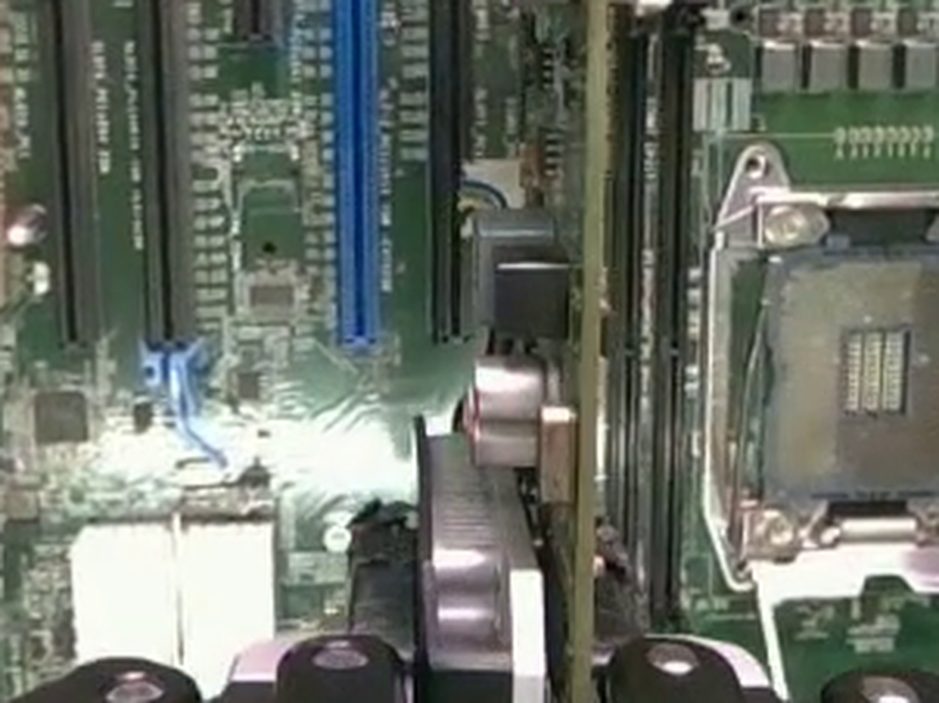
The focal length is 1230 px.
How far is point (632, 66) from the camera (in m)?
0.26
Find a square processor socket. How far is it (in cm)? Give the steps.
Location: (872, 387)
Edges: (876, 253), (876, 499)
Size in the image = 499 - 253 = 246 px
Physical size ~ 5.7 cm
Depth = focal length * physical size / size in the image = 1230 * 5.7 / 246 = 28.5 cm
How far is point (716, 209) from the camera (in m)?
0.27
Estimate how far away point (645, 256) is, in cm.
26.9
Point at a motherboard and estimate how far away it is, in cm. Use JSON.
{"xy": [194, 119], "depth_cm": 26.3}
